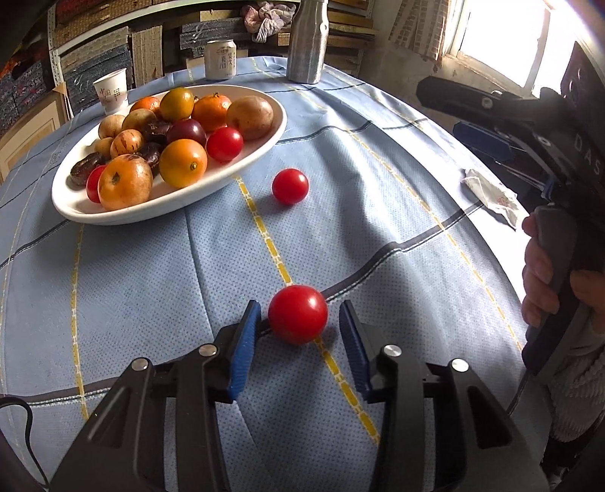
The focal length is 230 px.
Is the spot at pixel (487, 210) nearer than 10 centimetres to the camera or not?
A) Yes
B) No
B
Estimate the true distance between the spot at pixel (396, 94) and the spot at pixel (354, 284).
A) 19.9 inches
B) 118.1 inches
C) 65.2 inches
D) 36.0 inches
C
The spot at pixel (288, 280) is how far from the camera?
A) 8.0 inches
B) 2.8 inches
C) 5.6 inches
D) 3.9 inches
C
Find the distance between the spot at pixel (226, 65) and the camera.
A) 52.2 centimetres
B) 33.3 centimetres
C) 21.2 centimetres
B
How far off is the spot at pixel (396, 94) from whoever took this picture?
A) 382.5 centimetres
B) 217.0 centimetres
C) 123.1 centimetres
C
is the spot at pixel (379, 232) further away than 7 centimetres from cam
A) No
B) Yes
B
